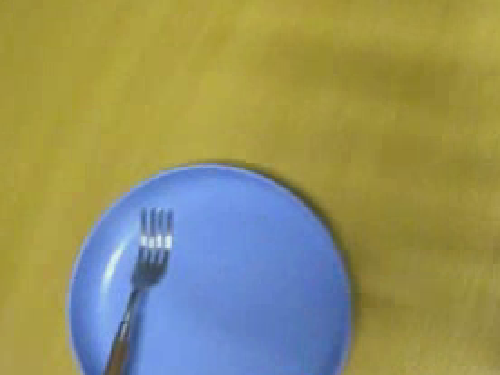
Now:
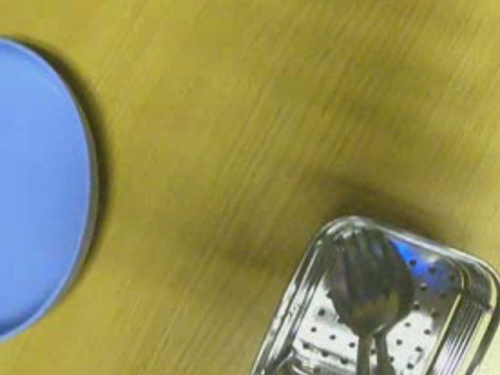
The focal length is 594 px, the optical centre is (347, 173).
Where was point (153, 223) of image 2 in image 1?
[399, 303]
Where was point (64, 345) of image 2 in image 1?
out of view
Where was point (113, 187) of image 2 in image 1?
[359, 280]
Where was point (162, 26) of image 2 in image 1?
[370, 123]
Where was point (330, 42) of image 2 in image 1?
out of view
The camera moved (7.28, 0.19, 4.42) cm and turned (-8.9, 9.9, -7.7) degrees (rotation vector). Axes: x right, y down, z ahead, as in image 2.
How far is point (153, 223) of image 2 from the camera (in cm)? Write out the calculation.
In image 1: (399, 303)
Lens distortion: too large to triangulate
Depth ≈ 33.3 cm
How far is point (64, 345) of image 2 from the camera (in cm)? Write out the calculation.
In image 1: out of view, so can't triangulate
Depth ≈ 32.4 cm
